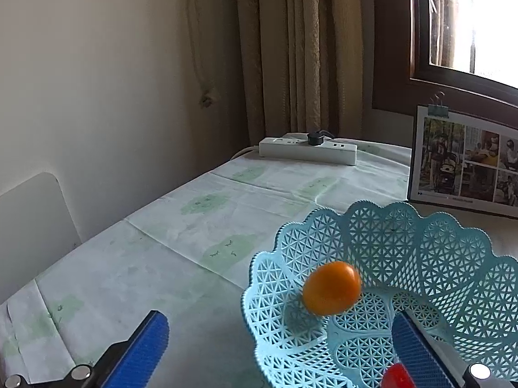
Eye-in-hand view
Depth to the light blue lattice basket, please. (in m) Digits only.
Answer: 0.232
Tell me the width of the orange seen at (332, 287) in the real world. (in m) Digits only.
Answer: 0.044
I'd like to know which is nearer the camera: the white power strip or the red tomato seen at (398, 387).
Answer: red tomato
